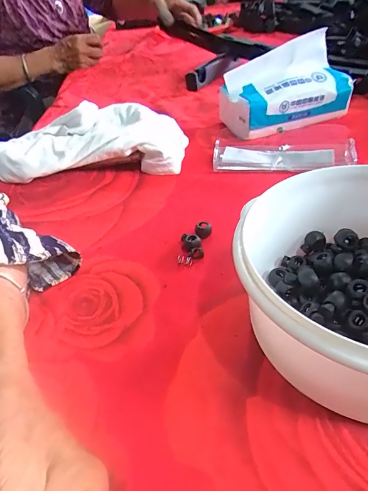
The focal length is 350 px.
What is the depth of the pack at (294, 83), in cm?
47.9
